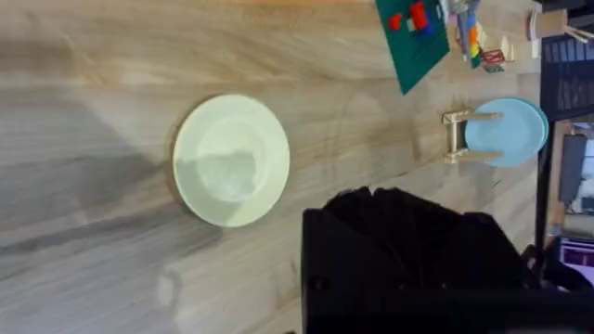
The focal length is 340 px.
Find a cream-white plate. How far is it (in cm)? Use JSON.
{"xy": [232, 159], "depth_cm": 29.4}
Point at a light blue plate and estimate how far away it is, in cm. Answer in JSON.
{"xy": [512, 134], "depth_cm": 55.9}
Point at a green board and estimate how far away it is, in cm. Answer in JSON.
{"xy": [418, 50], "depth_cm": 49.0}
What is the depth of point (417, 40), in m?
0.486
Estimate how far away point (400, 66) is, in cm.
46.5
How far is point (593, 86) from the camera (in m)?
1.585
